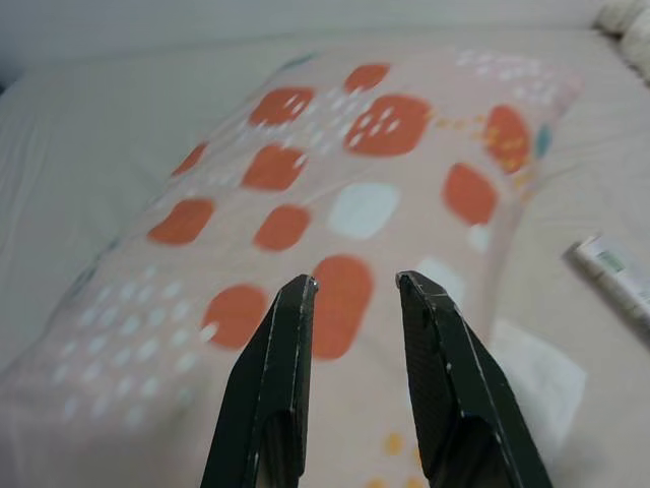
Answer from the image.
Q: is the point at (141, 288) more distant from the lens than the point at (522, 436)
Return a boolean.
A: True
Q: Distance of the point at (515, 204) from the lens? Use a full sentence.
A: The point at (515, 204) appears at a camera distance of 14.9 inches.
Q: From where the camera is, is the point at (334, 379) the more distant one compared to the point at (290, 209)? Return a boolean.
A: False
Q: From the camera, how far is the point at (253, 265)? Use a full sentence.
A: The point at (253, 265) appears at a camera distance of 12.3 inches.
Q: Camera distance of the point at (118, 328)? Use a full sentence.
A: The distance between the lens and the point at (118, 328) is 12.0 inches.
